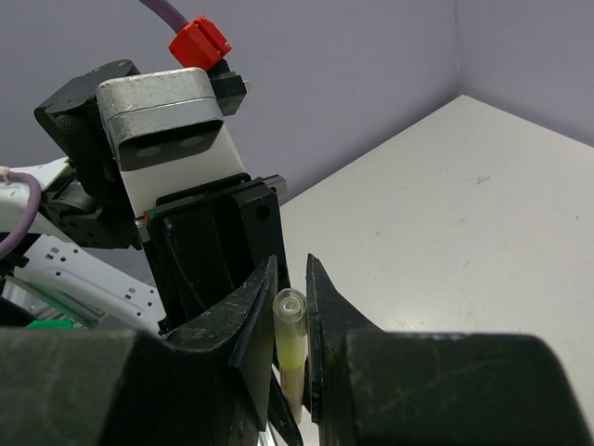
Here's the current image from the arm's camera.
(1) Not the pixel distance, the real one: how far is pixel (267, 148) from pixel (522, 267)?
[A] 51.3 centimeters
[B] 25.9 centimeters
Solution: [A] 51.3 centimeters
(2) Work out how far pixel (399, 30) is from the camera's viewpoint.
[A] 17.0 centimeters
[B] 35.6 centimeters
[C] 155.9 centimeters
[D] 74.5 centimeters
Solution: [D] 74.5 centimeters
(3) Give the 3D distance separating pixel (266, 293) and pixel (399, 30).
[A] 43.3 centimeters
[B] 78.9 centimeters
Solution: [B] 78.9 centimeters
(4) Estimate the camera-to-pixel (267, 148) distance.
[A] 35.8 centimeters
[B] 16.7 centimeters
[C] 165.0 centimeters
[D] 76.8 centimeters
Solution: [D] 76.8 centimeters
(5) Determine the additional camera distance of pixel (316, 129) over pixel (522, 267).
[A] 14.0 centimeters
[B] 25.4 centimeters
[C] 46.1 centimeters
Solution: [B] 25.4 centimeters
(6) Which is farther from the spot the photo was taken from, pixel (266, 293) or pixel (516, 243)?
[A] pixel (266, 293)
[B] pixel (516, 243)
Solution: [B] pixel (516, 243)
